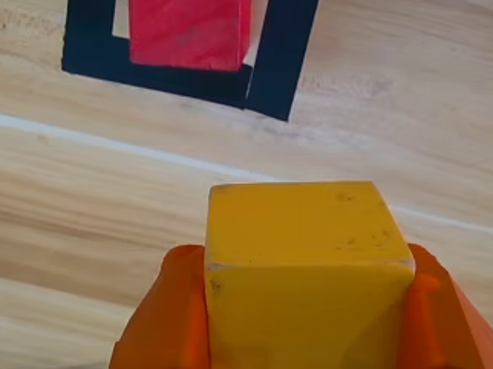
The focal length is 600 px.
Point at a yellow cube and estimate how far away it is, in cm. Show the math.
Pixel: (310, 261)
Edges: (207, 296), (403, 296)
Apparent size = 403 - 207 = 196 px
Real size ≈ 4.0 cm
Depth = focal length * real size / apparent size = 600 * 4.0 / 196 = 12.2 cm
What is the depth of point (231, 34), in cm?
20.8
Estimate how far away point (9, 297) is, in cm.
32.4
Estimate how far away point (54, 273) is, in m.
0.314
